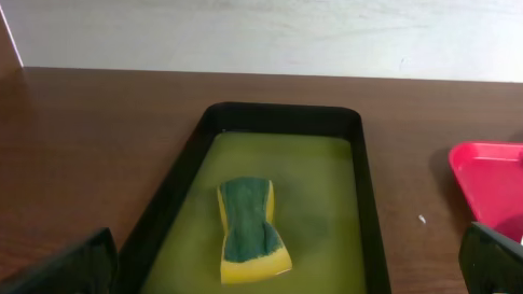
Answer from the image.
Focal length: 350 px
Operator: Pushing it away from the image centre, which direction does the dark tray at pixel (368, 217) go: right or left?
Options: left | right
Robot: right
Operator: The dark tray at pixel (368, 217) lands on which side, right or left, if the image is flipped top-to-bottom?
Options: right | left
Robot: right
